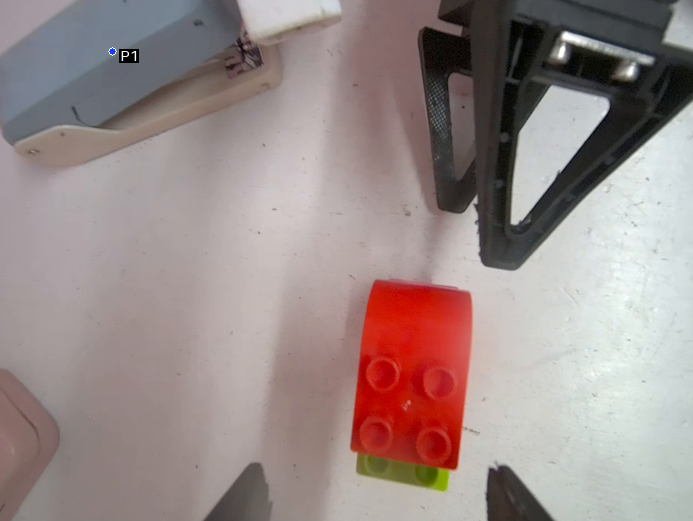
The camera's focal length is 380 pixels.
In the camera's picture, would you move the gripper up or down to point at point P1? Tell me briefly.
Up, in its own frame.

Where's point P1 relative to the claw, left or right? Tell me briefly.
Point P1? left.

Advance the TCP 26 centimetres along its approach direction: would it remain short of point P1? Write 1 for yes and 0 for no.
0

